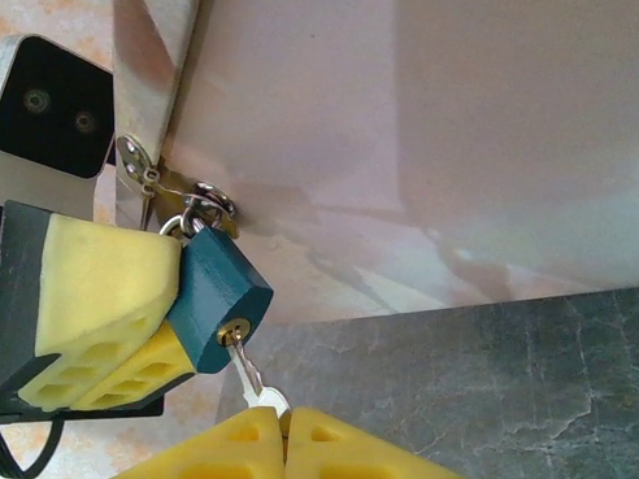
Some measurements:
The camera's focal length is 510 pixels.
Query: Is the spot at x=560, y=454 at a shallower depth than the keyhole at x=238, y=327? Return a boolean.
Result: false
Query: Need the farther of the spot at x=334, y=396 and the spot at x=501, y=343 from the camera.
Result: spot at x=334, y=396
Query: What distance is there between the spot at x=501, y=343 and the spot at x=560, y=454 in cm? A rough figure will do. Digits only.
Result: 4
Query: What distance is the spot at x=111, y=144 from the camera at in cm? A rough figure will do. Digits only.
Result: 19
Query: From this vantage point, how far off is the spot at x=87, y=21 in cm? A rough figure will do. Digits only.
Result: 69
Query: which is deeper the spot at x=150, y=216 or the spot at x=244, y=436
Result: spot at x=150, y=216
